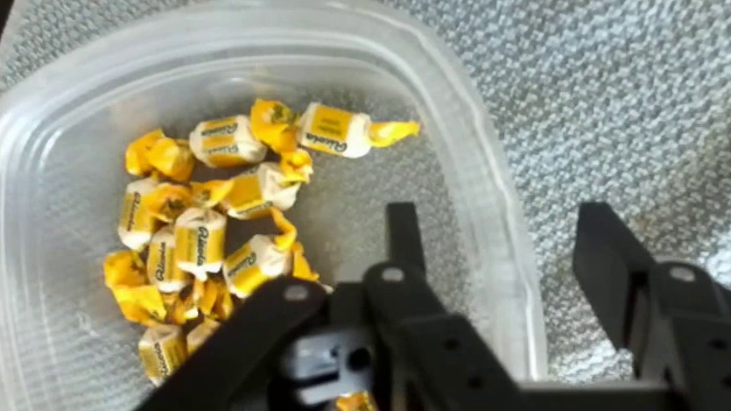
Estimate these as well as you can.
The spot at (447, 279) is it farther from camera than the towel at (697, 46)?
Yes
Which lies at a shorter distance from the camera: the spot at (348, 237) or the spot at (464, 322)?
The spot at (464, 322)
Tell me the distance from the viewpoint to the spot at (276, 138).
210 millimetres
